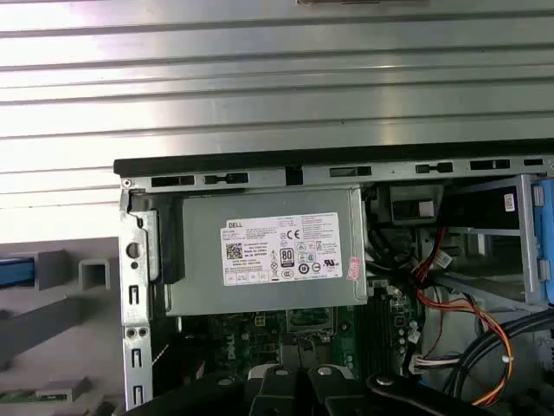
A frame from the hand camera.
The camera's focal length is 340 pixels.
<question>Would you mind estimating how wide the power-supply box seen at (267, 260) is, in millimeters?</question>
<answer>77 millimeters</answer>
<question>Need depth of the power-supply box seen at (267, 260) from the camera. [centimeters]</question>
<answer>22.2 centimeters</answer>
